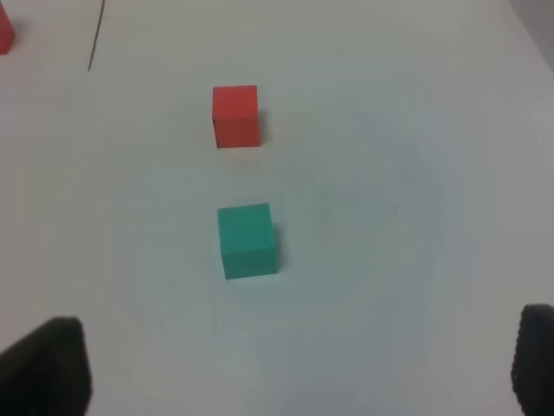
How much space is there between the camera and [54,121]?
498 mm

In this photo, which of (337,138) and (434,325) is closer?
(434,325)

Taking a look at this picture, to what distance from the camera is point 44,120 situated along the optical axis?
1.638ft

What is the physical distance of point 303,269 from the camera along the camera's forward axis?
406mm

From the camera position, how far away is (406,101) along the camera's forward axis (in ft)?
1.74

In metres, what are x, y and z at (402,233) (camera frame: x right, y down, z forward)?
(0.100, 0.020, 0.430)

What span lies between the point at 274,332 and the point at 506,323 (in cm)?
16.7

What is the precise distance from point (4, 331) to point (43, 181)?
0.452 feet

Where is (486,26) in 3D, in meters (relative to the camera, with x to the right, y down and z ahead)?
(0.241, -0.212, 0.618)

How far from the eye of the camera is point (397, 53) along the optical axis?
581mm

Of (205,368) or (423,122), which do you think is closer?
(205,368)

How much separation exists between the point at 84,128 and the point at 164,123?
7.2cm

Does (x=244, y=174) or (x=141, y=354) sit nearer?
(x=141, y=354)

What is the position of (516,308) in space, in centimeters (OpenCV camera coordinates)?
(17.4, 7.4, 39.1)

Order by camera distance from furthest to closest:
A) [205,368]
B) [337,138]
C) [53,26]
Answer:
[53,26] → [337,138] → [205,368]

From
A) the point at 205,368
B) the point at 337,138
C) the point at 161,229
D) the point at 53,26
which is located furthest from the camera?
the point at 53,26

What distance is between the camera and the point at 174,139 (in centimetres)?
48.9

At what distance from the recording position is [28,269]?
40.0 centimetres

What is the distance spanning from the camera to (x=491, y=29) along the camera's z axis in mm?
614

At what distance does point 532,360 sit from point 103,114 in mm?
468

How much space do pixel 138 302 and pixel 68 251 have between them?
7.4cm

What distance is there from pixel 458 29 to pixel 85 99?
0.42 metres

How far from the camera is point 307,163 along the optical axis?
47.5cm
